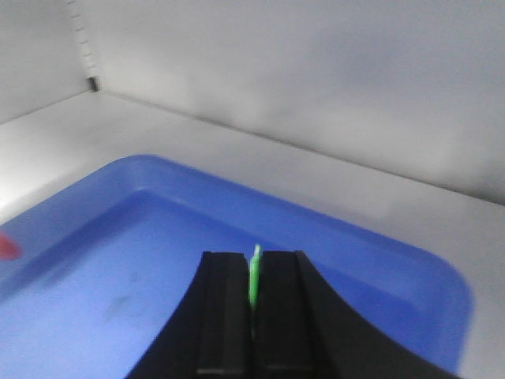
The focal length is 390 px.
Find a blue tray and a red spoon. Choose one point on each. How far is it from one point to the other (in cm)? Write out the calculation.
Blue tray: pixel (113, 246), depth ~ 32.4 cm
Red spoon: pixel (9, 249), depth ~ 30.2 cm
Gap in the image plane ~ 7.2 cm
Depth gap = 32.4 - 30.2 = 2.2 cm
Straight-line distance = sqrt(gap in the image plane**2 + depth gap**2) = sqrt(7.2**2 + 2.2**2) = 7.5 cm
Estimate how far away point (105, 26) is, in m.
0.568
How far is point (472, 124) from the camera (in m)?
0.341
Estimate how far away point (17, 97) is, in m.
0.561
